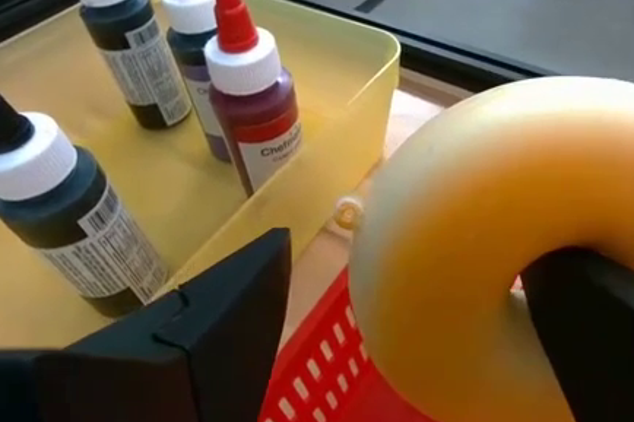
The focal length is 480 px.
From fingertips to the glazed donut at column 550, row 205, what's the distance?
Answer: About 0.036 m straight-line.
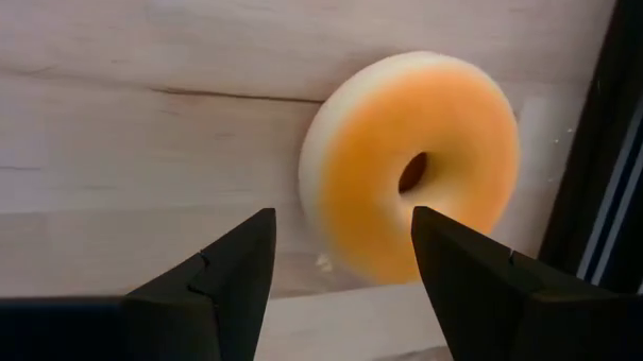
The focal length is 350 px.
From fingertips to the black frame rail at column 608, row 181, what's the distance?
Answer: About 0.136 m straight-line.
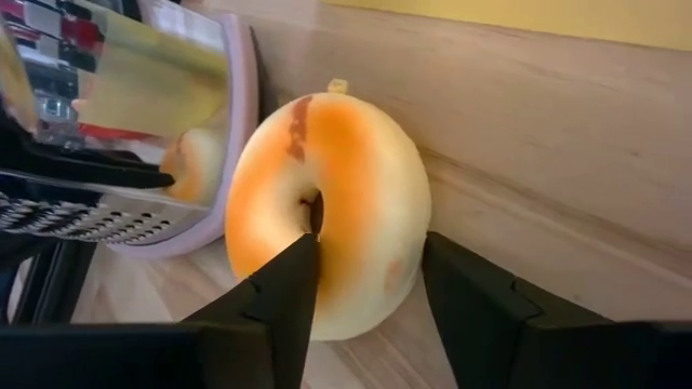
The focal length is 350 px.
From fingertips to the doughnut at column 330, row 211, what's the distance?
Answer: About 0.020 m straight-line.
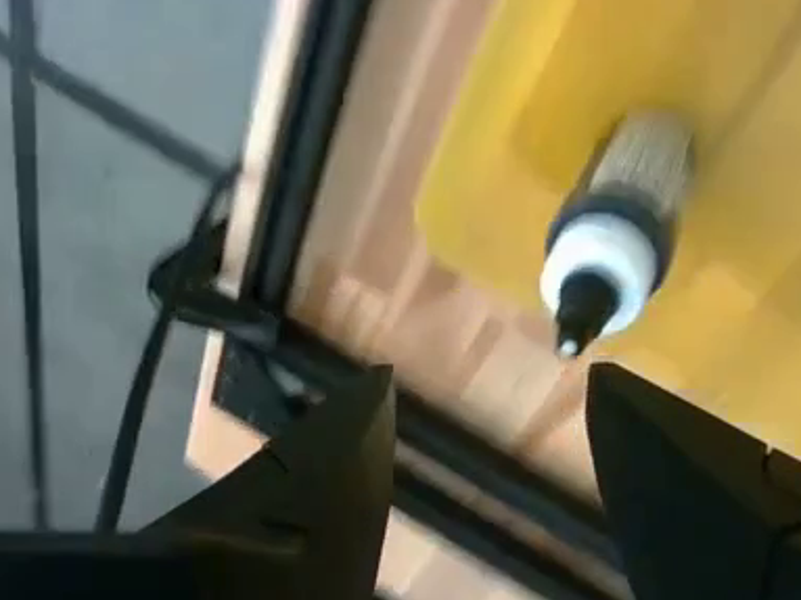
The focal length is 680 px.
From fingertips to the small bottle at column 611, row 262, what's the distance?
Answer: About 0.071 m straight-line.
